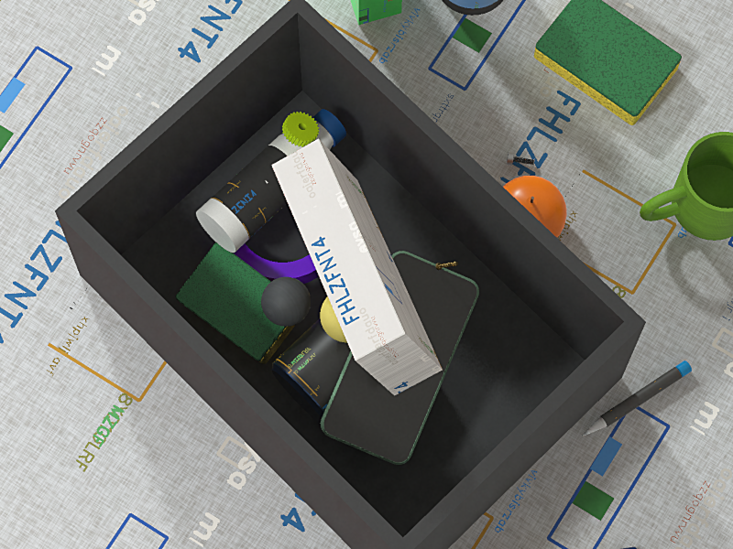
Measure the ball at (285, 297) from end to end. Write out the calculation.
True span ≈ 3.9 cm
Opposite edges: (285, 277), (285, 326)
Apparent span = 326 − 277 = 49 px
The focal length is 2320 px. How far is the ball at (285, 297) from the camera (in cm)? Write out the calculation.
Distance from the camera = focal length × true span / apparent span = 2320 × 3.9 / 49 = 184.7 cm
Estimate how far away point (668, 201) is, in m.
1.90
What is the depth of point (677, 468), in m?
1.90
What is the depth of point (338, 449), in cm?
189.9
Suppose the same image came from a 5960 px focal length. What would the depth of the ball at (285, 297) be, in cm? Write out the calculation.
Distance from the camera = focal length × true span / apparent span = 5960 × 3.9 / 49 = 474.4 cm
